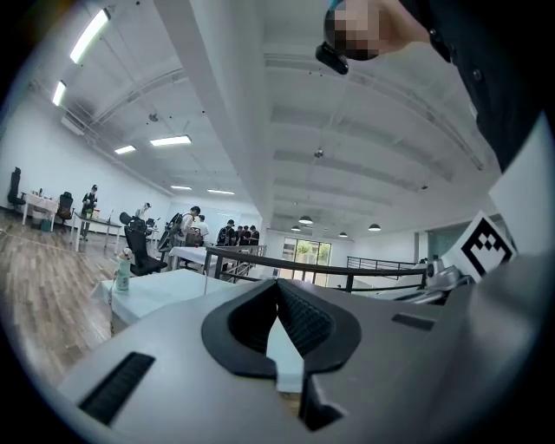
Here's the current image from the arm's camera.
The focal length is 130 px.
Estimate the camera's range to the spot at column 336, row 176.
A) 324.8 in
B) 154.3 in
B) 154.3 in
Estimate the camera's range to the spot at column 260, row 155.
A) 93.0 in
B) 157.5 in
A) 93.0 in
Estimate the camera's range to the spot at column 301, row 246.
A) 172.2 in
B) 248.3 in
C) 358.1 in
B) 248.3 in
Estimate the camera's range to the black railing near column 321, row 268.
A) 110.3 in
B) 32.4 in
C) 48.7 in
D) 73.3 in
C) 48.7 in
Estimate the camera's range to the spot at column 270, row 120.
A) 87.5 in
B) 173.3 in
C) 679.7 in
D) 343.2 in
A) 87.5 in
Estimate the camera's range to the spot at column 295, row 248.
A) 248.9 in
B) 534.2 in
A) 248.9 in
